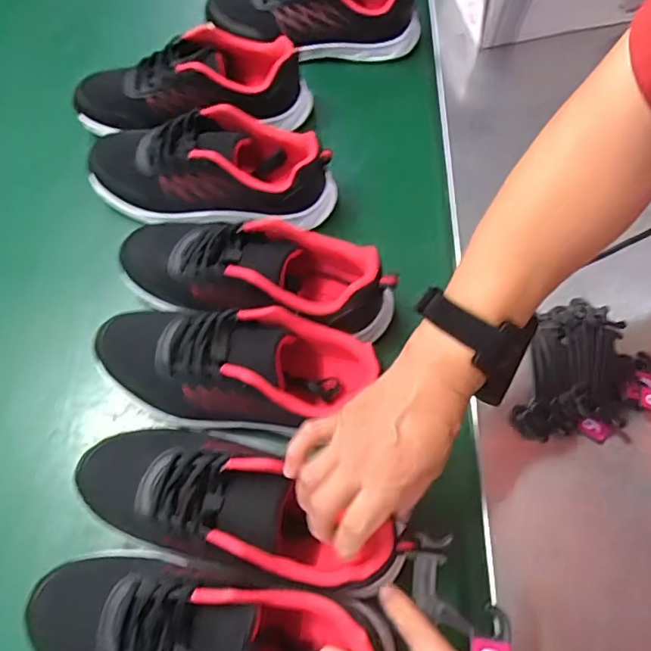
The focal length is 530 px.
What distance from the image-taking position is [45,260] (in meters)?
0.61

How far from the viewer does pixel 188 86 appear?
0.58 meters

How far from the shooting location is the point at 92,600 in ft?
1.31

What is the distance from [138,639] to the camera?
356mm

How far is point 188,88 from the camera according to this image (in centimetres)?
58.3

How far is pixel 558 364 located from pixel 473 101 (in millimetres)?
393

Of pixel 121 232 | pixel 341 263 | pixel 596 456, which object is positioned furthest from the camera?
pixel 121 232

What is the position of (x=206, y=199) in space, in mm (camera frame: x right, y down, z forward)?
(-123, -130, 547)

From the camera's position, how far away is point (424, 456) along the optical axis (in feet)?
1.08

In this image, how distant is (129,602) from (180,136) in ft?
1.40

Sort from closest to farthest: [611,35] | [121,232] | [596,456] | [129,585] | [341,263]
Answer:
[129,585]
[596,456]
[341,263]
[121,232]
[611,35]

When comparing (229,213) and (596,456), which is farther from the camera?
(229,213)

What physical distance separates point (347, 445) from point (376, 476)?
2.8 centimetres

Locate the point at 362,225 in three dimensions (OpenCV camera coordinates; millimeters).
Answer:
(39, -107, 568)

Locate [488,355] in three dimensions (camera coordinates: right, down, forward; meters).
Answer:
(0.106, 0.019, 0.343)

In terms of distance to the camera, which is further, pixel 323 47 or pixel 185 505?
pixel 323 47

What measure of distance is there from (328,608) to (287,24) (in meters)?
0.64

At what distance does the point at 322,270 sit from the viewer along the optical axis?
513mm

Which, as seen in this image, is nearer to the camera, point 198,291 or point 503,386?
point 503,386

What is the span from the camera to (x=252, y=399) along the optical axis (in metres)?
0.42

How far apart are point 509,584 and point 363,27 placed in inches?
24.77

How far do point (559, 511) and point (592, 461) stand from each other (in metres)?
0.05

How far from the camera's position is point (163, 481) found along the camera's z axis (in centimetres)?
40.5
